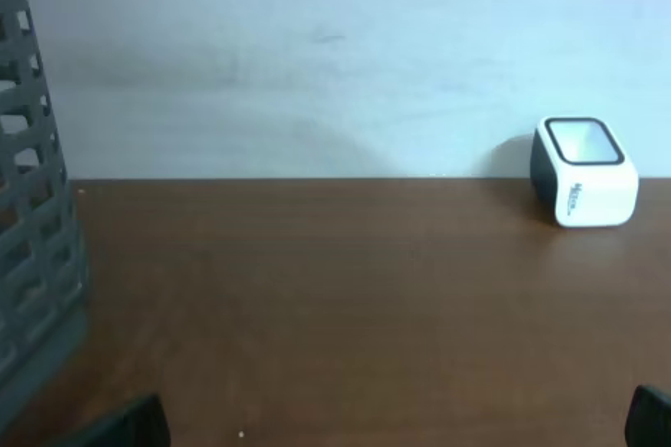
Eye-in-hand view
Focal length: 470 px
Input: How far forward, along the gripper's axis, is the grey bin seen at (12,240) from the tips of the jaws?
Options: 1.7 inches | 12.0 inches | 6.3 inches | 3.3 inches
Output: 6.3 inches
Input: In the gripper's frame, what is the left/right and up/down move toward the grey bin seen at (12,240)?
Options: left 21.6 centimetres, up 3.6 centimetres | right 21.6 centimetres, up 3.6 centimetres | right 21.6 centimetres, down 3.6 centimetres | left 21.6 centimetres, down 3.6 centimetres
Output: left 21.6 centimetres, down 3.6 centimetres
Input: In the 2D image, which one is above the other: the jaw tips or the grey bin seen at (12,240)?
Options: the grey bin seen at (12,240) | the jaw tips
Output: the grey bin seen at (12,240)
